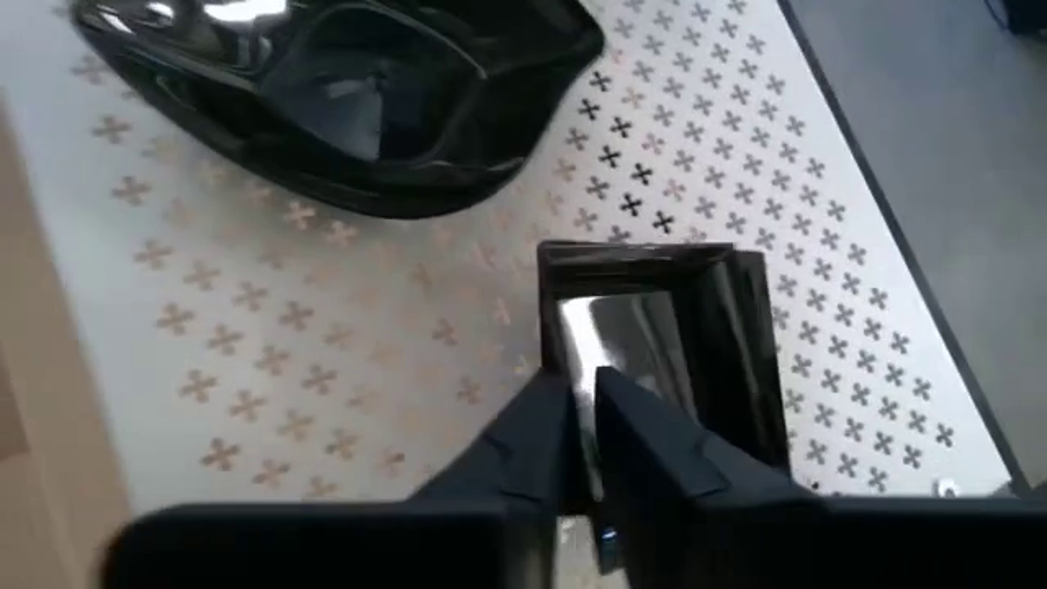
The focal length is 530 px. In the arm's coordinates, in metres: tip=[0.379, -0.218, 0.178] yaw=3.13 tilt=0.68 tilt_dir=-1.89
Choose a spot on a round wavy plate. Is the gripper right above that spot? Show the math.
Round wavy plate: pixel (350, 98)
Where the gripper would land: (547, 397)
Gap right in the picture: about -0.052 m
Gap up in the picture: about 0.063 m
Picture right, in the arm's axes = (cos(yaw), sin(yaw)) = (cos(3.13), sin(3.13)) = (-1.000, 0.012)
Picture up, in the arm's axes = (-sin(yaw), cos(yaw)) = (-0.012, -1.000)
Move = gap right * picture right + gap up * picture up = -0.052 * (-1.000, 0.012) + 0.063 * (-0.012, -1.000) = (0.051, -0.064) m
Target = tip + move = (0.379, -0.218) + (0.051, -0.064) = (0.430, -0.282) m
Length of the move = sqrt(0.051^2 + (-0.064)^2) = 0.082 m
Lined up (within 0.02 m)? 0.082 >= 0.02, so no
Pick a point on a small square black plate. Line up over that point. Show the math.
Small square black plate: pixel (663, 350)
Where the gripper would land: (547, 397)
Gap right in the picture: about 0.025 m
Gap up in the picture: about 0.009 m
Picture right, in the arm's axes = (cos(yaw), sin(yaw)) = (cos(3.13), sin(3.13)) = (-1.000, 0.012)
Picture up, in the arm's axes = (-sin(yaw), cos(yaw)) = (-0.012, -1.000)
Move = gap right * picture right + gap up * picture up = 0.025 * (-1.000, 0.012) + 0.009 * (-0.012, -1.000) = (-0.025, -0.009) m
Target = tip + move = (0.379, -0.218) + (-0.025, -0.009) = (0.354, -0.227) m
Length of the move = sqrt((-0.025)^2 + (-0.009)^2) = 0.027 m
Already lined up (within 0.02 m)? 0.027 >= 0.02, so no
